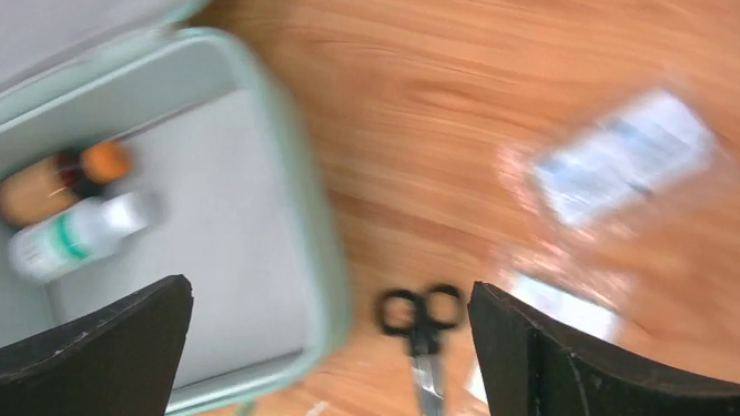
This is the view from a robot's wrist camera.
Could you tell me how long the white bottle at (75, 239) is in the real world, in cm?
11.4 cm
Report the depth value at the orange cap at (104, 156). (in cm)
35.2 cm
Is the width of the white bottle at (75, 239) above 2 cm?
yep
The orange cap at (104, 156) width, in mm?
34 mm
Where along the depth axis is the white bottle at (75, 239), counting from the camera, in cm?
34.3 cm
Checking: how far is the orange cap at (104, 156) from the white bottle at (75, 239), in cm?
6.4 cm
